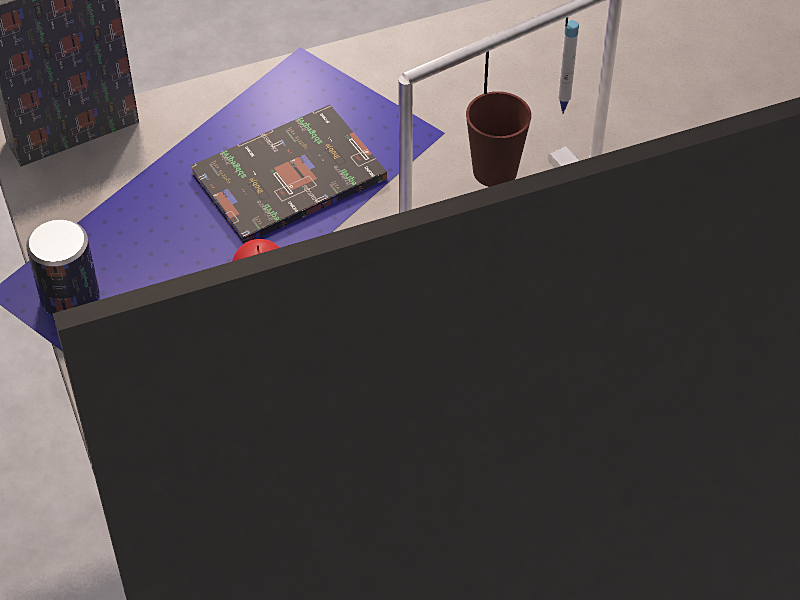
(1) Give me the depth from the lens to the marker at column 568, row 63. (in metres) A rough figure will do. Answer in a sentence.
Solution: The marker at column 568, row 63 is at a depth of 2.0m.
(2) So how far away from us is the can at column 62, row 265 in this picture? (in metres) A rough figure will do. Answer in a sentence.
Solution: The can at column 62, row 265 lies at roughly 2.0m from the camera.
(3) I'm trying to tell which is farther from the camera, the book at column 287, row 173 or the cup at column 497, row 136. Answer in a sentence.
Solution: Between the book at column 287, row 173 and the cup at column 497, row 136, the object deeper in the scene is the book.
